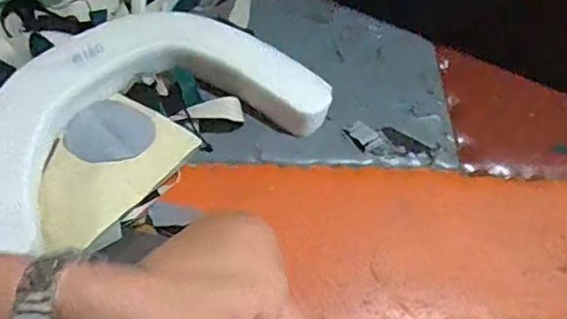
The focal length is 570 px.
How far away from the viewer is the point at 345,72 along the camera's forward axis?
3.390 ft

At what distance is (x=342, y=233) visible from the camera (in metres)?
0.861

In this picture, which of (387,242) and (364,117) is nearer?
(387,242)

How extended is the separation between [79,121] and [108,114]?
0.043m

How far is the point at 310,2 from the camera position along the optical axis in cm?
109.6

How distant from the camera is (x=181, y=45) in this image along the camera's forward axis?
2.981 feet

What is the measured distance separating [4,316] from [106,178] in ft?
1.683

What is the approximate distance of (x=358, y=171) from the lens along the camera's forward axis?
3.064ft

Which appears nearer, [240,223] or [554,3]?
[240,223]

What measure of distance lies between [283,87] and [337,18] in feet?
0.802

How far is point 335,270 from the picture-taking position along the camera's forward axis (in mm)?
827

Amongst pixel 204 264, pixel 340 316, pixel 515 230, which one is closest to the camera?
pixel 204 264

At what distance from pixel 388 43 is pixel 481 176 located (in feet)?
1.011

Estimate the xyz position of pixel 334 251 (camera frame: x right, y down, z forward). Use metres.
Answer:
(0.076, 0.137, 0.843)

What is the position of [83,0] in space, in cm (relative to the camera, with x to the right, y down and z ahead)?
(-33.3, -26.4, 96.6)

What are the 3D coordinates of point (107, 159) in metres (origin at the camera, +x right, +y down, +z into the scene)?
(-0.254, 0.001, 0.828)

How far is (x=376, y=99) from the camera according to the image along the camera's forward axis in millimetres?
996

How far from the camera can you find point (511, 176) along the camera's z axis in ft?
3.126

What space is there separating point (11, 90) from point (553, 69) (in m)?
0.927

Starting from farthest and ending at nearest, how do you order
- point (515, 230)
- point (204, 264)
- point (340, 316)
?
point (515, 230)
point (340, 316)
point (204, 264)

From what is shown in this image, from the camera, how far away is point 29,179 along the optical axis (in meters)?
0.797

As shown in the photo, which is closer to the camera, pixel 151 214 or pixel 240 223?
pixel 240 223

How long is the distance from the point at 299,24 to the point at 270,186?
1.141 feet
